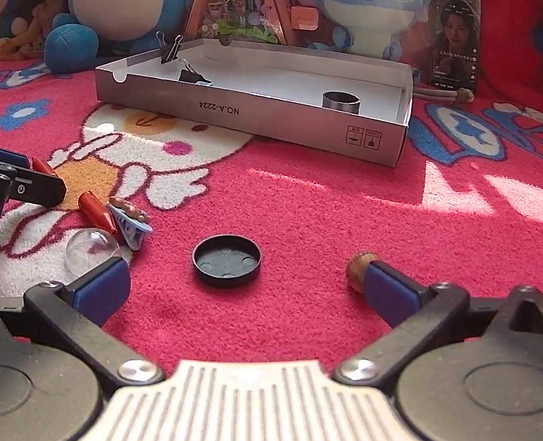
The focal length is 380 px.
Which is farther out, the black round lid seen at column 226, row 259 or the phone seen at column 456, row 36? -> The phone.
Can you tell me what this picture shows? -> A gripper reaches over a red patterned fabric with a round black cap, a brown ball, a clear ball and other small items on it, with a shallow white box and plush toys behind.
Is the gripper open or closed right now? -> The gripper is open, with its two fingers spread apart.
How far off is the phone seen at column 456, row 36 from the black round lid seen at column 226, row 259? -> Approximately 0.49 m.
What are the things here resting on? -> A pinkish-red fuzzy fabric with cartoon patterns
